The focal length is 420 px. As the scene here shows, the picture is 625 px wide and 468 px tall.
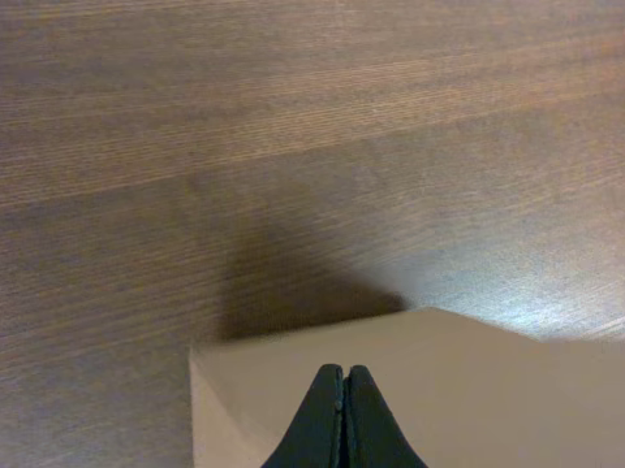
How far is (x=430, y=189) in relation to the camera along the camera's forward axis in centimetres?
36.7

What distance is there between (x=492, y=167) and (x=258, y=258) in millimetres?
236

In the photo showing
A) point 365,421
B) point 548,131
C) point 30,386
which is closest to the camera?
point 365,421

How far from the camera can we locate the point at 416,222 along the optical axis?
36.2cm

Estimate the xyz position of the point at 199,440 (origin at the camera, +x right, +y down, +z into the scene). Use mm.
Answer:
(-77, 143, 299)

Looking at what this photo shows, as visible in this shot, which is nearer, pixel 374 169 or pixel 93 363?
pixel 93 363

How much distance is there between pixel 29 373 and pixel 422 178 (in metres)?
0.318

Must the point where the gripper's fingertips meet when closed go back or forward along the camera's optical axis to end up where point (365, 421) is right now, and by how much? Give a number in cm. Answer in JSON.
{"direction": "back", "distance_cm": 2.9}

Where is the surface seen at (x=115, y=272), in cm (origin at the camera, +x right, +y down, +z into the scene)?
(-13.1, 2.6, 29.7)

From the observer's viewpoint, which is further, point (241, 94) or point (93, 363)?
point (241, 94)

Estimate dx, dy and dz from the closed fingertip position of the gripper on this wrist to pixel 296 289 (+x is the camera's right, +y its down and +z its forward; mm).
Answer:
(-20, 9, 235)

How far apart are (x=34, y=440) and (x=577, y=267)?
475 mm

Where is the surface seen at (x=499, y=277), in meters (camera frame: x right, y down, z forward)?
(0.176, 0.041, 0.382)

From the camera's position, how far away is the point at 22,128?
28.8 centimetres

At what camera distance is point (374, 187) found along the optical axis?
1.157 ft

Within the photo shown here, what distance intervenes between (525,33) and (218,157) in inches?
13.14

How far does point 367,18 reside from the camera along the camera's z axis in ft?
1.183

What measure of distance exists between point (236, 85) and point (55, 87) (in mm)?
117

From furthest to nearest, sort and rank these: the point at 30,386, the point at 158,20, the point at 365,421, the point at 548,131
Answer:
the point at 548,131, the point at 158,20, the point at 30,386, the point at 365,421

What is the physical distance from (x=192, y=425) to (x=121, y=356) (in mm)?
68

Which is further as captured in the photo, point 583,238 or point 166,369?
point 583,238

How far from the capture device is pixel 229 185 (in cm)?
32.1

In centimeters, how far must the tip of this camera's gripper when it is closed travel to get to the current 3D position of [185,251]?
23.7

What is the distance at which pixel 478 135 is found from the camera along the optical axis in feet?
1.264

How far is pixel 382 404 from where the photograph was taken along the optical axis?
0.071 metres

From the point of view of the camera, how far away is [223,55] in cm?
32.5

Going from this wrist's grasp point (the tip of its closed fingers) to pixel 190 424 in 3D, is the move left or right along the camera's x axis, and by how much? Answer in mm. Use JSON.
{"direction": "left", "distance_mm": 93}
